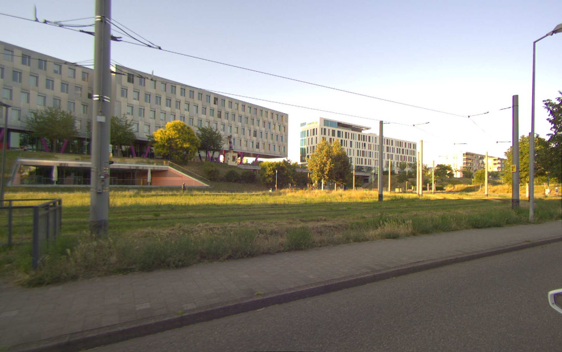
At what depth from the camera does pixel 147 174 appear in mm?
54126

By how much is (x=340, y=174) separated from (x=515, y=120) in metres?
40.4

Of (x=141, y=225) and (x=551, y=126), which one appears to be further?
(x=551, y=126)

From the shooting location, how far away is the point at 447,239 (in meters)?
7.56

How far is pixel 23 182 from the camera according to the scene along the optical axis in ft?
134

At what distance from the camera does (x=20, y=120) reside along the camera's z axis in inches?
2317

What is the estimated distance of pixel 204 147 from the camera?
72110 mm

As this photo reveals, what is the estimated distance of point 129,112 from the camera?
6932cm

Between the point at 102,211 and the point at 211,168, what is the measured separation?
55.3m

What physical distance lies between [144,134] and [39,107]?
67.6ft

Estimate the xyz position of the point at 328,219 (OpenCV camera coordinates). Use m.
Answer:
(1.62, 1.44, 10.31)

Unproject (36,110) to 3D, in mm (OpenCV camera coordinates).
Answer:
(-52224, -13703, 60965)

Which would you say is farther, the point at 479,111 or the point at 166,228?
the point at 479,111

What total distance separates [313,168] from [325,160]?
8.93ft

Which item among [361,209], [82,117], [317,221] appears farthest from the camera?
[82,117]

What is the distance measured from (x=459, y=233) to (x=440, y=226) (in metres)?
0.69

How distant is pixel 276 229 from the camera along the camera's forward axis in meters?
8.39

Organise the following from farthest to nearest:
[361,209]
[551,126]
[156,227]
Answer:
[551,126], [361,209], [156,227]

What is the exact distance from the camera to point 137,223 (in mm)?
8374

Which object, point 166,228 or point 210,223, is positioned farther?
point 210,223

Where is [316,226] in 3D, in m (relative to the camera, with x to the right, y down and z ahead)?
(1.07, 1.47, 9.17)

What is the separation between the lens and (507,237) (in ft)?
26.4

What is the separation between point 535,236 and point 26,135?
82004 mm
